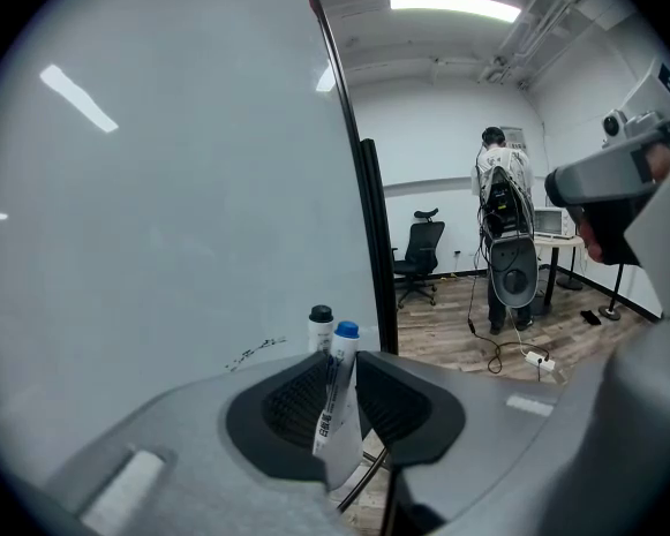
the spot at (385, 194) depth estimate (m): 2.26
camera-to-spot at (401, 365) distance (m): 0.08
nearer item, the spot at (416, 308) vs the spot at (243, 331): spot at (243, 331)
